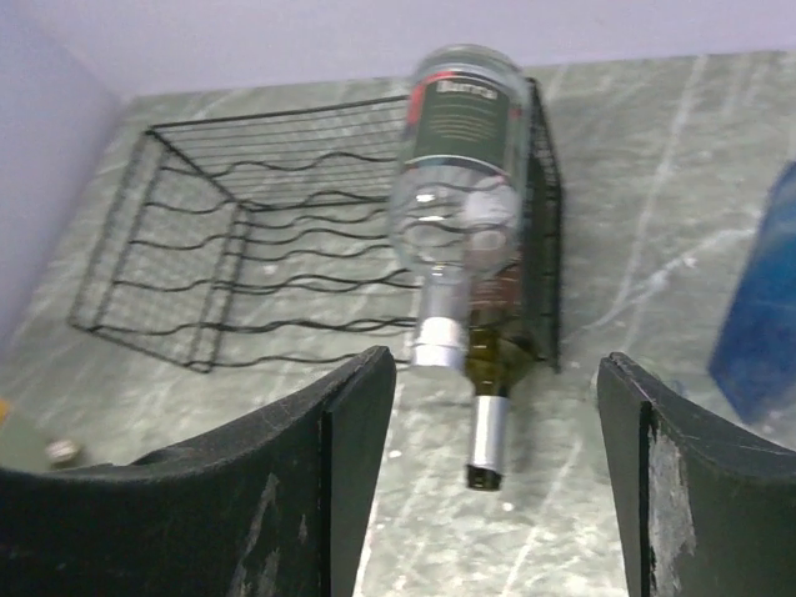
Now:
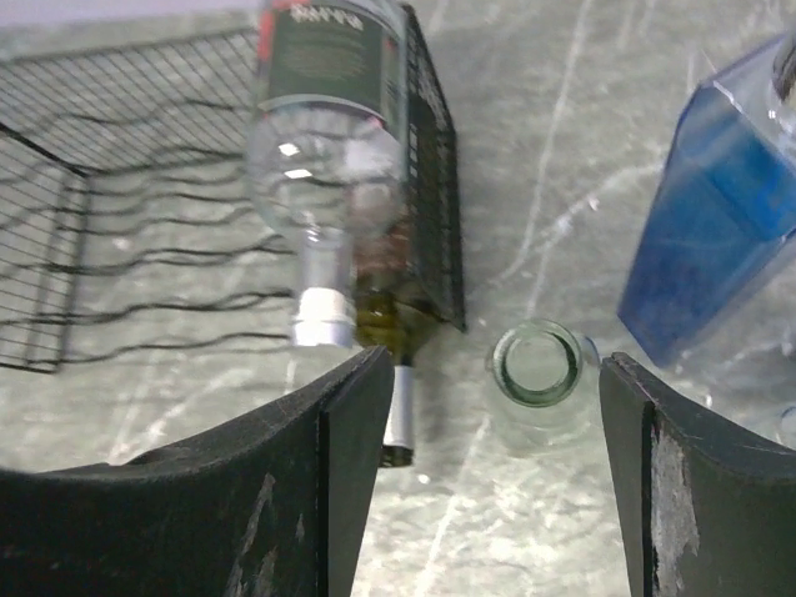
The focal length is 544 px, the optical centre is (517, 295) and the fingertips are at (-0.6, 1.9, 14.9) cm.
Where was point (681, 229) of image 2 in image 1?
[773, 290]
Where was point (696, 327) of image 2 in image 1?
[783, 386]
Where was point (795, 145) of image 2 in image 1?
out of view
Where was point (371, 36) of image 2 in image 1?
[501, 106]
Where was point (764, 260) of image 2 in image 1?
out of view
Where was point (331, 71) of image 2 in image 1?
[466, 135]
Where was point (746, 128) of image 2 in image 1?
out of view
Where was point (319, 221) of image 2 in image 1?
[441, 260]
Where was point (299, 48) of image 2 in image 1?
[442, 115]
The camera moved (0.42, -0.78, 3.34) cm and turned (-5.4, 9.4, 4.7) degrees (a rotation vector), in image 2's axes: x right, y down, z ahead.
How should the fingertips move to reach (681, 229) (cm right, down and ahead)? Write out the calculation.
Same point in image 1: (773, 290)
Lens distortion: small, but the parallax is too slight for a reliable depth
Depth by eye ≈ 24.5 cm
Right of the camera = (x - centre x) · depth / focal length = (681 - 517) · 24.5 / 544 = 7.4 cm
Down from the camera = (y - centre y) · depth / focal length = (229 - 295) · 24.5 / 544 = -3.0 cm
Offset = (right, down, depth) - fingertips = (7.4, -3.0, 24.5) - (-0.6, 1.9, 14.9) = (8.0, -4.9, 9.6) cm
If I closed now, would that point be between the fingertips? no
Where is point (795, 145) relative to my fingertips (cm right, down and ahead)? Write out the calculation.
Same point in image 1: out of view, so can't triangulate
Depth by eye ≈ 16.6 cm
Right of the camera = (x - centre x) · depth / focal length = (795 - 517) · 16.6 / 544 = 8.5 cm
Down from the camera = (y - centre y) · depth / focal length = (145 - 295) · 16.6 / 544 = -4.6 cm
Offset = (right, down, depth) - fingertips = (8.5, -4.6, 16.6) - (-0.6, 1.9, 14.9) = (9.1, -6.5, 1.7) cm
If I closed now, would that point be between the fingertips? no
